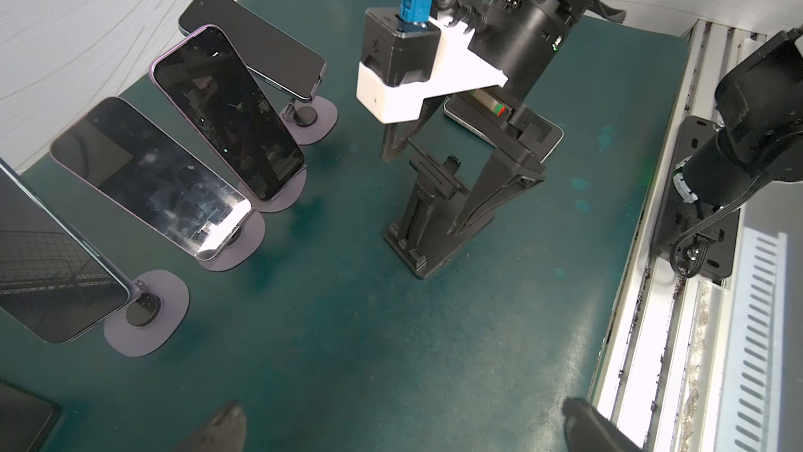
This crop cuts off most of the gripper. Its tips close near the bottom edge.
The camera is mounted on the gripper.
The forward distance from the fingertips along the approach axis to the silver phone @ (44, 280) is 15.9 centimetres.
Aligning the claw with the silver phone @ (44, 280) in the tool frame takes 28.2 centimetres left and 6.0 centimetres down.
